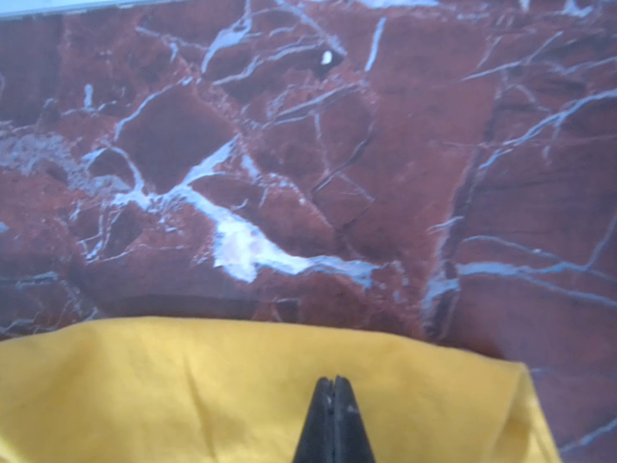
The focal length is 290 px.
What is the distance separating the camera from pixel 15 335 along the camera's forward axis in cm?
12.9

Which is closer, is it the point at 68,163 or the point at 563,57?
the point at 563,57

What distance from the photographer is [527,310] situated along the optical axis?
10.1 cm

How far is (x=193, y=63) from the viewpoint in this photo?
0.409 ft

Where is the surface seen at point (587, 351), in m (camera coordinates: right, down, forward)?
(0.101, 0.041, 0.098)

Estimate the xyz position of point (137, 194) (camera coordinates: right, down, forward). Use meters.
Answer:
(-0.070, -0.014, 0.125)

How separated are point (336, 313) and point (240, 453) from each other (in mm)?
56

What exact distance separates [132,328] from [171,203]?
0.047 m

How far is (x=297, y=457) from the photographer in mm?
65

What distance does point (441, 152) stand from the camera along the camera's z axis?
0.108 metres

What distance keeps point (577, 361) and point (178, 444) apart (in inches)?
5.78

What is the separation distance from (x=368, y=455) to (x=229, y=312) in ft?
0.234

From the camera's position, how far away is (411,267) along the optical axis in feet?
0.354

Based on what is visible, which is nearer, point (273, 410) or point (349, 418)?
point (349, 418)

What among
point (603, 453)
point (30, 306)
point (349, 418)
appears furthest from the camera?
point (30, 306)

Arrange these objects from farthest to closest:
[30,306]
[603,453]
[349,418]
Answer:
1. [30,306]
2. [603,453]
3. [349,418]

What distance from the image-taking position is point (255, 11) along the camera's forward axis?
12.2 centimetres

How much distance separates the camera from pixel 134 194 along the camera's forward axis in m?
0.125

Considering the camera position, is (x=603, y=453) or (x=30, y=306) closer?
(x=603, y=453)

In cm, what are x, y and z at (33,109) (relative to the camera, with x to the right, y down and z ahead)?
(-11.9, -5.0, 13.4)

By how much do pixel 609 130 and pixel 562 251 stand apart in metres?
0.047

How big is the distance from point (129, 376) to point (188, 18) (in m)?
0.136

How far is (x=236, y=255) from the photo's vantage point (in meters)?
0.118
